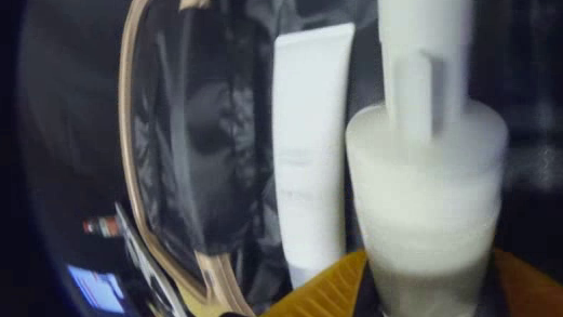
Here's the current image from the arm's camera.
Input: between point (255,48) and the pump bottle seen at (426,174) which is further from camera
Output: It's point (255,48).
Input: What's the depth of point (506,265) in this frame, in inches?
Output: Its depth is about 4.0 in.
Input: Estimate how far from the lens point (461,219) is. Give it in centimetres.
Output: 7.1 cm from the camera.
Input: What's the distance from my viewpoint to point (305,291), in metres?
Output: It's 0.113 m away.
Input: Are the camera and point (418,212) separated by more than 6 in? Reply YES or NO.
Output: NO
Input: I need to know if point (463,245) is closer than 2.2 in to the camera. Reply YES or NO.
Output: NO
